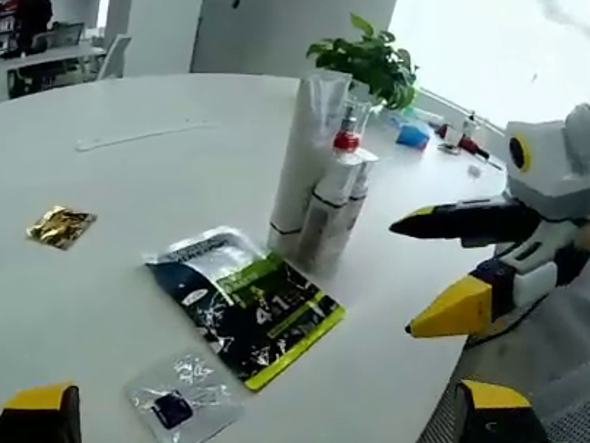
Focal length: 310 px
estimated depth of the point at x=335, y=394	205 millimeters
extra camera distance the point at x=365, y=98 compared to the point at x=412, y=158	181 millimeters
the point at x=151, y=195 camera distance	352 millimeters
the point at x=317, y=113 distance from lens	236 millimeters
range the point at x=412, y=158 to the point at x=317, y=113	634 millimeters
